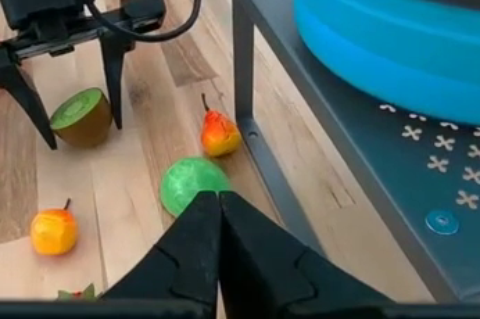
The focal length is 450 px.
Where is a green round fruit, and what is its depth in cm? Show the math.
Position in the image: (194, 176)
Opposite edges: (161, 197), (219, 168)
Span in pixels = sqrt((219 - 161)**2 + (197 - 168)**2) = 65 px
Actual span ~ 4.6 cm
Distance from the camera = focal length * actual span / span in pixels = 450 * 4.6 / 65 = 31.8 cm
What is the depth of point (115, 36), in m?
0.353
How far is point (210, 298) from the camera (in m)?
0.060
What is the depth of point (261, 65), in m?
0.423
